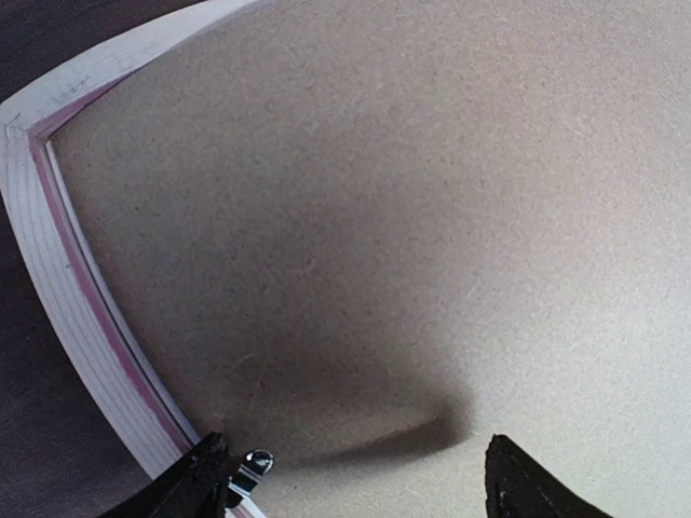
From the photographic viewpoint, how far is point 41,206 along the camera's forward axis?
7.6 cm

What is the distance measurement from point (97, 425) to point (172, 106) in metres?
0.10

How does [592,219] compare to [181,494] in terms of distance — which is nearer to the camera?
[181,494]

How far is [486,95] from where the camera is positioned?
0.292 feet

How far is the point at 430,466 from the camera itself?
3.99 inches

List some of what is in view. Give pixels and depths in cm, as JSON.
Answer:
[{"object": "board", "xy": [410, 216], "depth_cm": 9.1}]

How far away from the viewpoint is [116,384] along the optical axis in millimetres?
84

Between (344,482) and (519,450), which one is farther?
(344,482)

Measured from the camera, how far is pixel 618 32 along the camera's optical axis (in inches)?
3.52

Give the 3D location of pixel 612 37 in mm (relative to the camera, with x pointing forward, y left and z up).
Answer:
(89, -93, 84)

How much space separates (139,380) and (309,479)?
59 mm

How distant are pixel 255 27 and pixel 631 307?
148mm

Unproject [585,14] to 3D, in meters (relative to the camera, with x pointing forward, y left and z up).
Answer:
(0.088, -0.081, 0.090)

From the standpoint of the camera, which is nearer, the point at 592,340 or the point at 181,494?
the point at 181,494

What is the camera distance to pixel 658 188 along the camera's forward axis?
3.81 inches

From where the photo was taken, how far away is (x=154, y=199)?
3.31 inches

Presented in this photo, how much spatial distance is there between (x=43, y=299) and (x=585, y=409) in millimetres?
177

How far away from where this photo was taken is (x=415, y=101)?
8.8 cm
